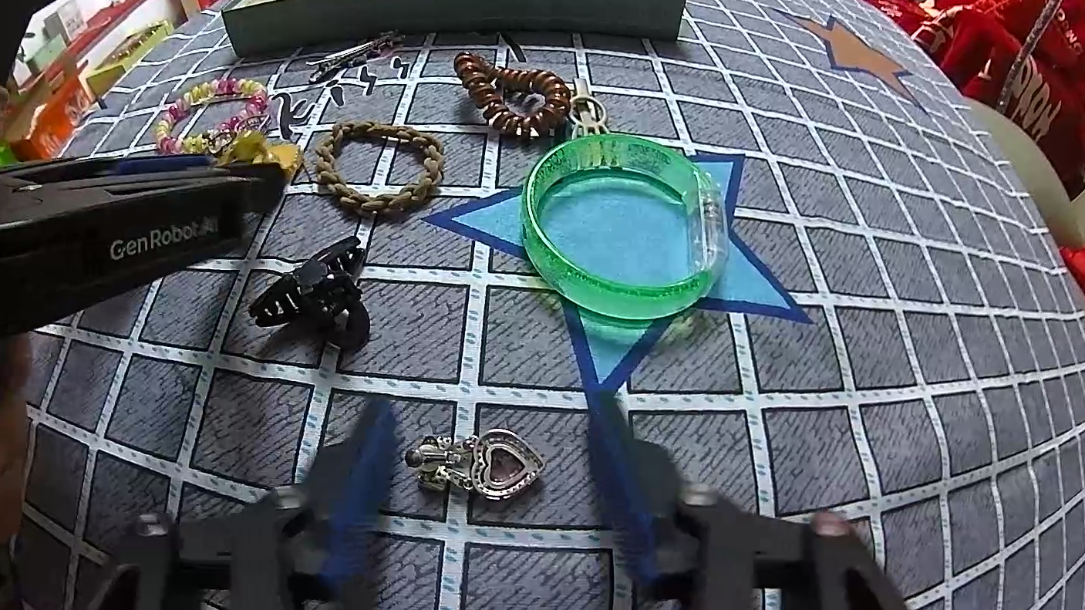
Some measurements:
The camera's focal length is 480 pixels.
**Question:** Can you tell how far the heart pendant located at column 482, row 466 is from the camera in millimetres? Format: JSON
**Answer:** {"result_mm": 116}

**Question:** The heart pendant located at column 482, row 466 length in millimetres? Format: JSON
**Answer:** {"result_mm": 33}

